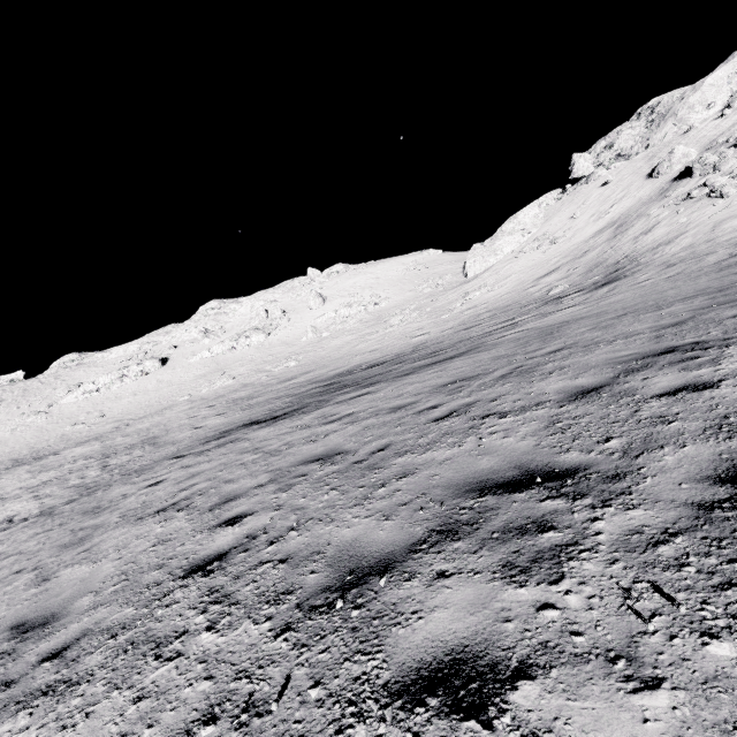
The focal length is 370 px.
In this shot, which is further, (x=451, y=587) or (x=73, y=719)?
(x=73, y=719)

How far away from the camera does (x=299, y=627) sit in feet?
8.23

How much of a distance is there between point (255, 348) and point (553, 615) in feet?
168

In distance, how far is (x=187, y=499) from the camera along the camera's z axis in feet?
24.4

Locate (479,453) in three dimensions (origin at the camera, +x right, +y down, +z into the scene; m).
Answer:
(1.30, 0.99, 4.32)

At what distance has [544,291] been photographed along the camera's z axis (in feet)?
90.7

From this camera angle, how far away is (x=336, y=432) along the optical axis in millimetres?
8430

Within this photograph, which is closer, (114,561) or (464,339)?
(114,561)

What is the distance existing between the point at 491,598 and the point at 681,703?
0.91 m

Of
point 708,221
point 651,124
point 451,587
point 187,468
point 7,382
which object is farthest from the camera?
point 7,382

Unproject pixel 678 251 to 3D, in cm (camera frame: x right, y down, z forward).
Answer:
(1717, -647, 2039)

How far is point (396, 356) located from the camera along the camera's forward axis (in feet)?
80.4

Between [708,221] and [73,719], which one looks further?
[708,221]

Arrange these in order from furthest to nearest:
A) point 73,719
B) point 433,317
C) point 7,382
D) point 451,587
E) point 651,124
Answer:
1. point 7,382
2. point 651,124
3. point 433,317
4. point 73,719
5. point 451,587

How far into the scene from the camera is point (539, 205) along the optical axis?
48.7 metres

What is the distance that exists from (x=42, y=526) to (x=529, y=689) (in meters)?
15.2

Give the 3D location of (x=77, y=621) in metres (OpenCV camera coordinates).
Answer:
(-3.15, 2.74, 3.99)

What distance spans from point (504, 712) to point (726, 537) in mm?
1543

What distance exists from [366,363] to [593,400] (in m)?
22.1

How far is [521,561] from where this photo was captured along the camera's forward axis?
7.75ft

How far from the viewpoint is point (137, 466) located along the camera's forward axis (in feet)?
52.7

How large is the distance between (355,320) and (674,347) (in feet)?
140

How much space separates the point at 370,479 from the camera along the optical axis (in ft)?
15.4
